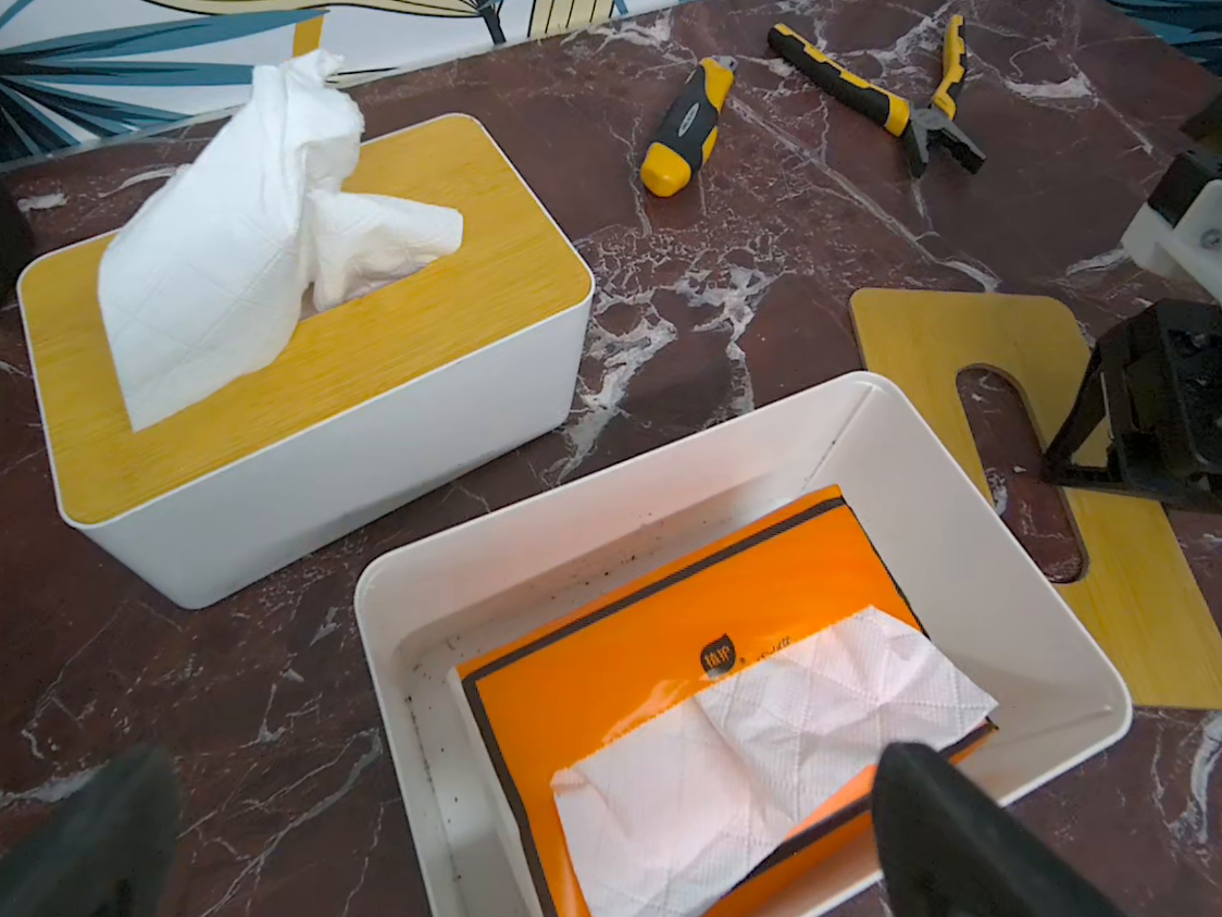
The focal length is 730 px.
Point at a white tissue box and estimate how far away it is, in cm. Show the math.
Pixel: (418, 379)
Edges: (50, 456), (586, 268)
Apparent size = √((586 - 50)² + (456 - 268)²) = 568 px
Real size ≈ 21.0 cm
Depth = focal length × real size / apparent size = 730 × 21.0 / 568 = 27.0 cm
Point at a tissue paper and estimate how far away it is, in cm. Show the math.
Pixel: (693, 795)
Edges: (578, 880), (928, 640)
Apparent size = √((928 - 578)² + (880 - 640)²) = 424 px
Real size ≈ 13.0 cm
Depth = focal length × real size / apparent size = 730 × 13.0 / 424 = 22.4 cm
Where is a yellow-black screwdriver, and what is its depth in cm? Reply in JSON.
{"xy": [686, 134], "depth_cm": 46.8}
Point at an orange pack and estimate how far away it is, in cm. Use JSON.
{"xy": [562, 692], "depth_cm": 23.1}
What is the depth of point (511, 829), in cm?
21.7
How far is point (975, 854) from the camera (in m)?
0.075
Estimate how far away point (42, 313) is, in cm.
29.0
